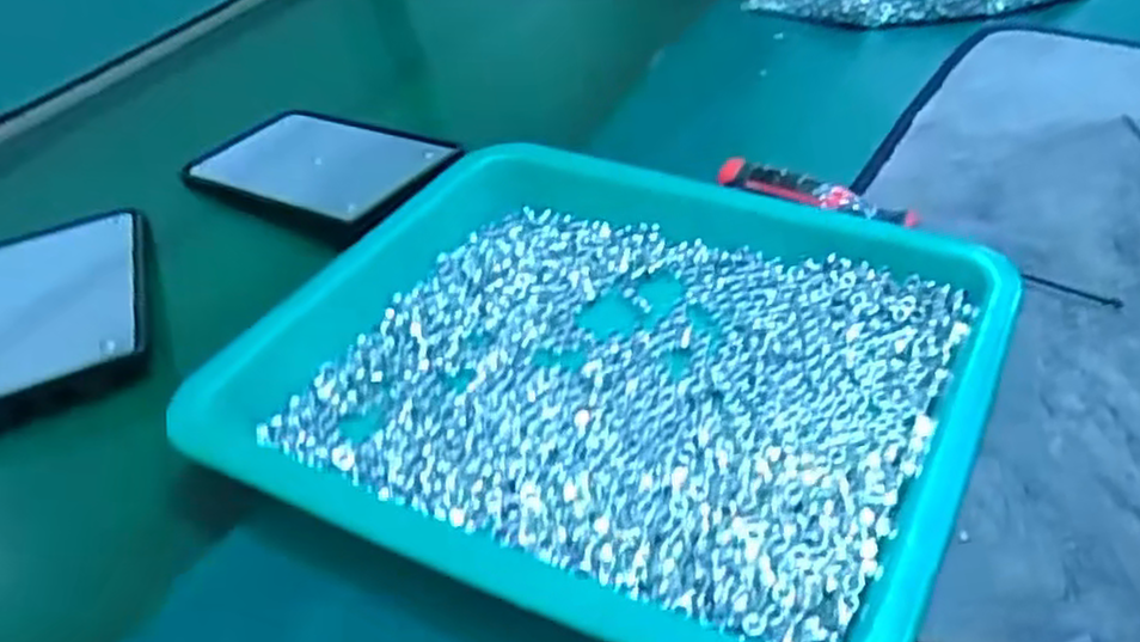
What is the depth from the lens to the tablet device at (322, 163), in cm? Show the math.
Edges: (185, 178), (458, 153)
Actual size across the line of sight ~ 12.8 cm
Size in pixels = sqrt((458 - 185)**2 + (178 - 153)**2) = 274 px
Focal length ~ 890 px
Distance = focal length * actual size / size in pixels = 890 * 12.8 / 274 = 41.6 cm
